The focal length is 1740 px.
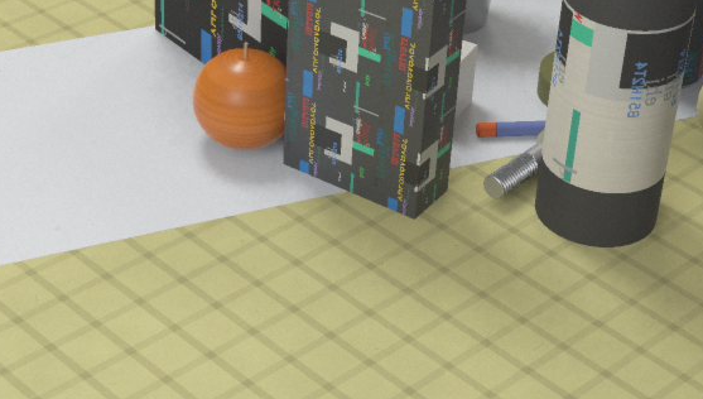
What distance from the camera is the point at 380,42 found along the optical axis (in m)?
1.013

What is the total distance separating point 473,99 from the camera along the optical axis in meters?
1.183

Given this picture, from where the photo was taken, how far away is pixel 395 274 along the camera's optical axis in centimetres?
101.9

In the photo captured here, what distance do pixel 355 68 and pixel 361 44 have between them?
0.018m

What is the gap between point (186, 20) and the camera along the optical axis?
3.935ft

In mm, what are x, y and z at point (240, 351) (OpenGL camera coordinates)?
(-61, -83, -955)

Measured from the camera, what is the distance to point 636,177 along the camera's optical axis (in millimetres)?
1025

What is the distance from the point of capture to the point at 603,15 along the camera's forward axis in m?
0.966

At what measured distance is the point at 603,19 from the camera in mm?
967

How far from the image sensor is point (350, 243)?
41.02 inches

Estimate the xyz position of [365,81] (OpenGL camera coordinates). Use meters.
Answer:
(0.008, 0.070, -1.034)

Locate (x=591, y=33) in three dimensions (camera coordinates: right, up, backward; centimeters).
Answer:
(13.5, 9.3, -97.6)

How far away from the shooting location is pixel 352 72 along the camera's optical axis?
103.6 centimetres
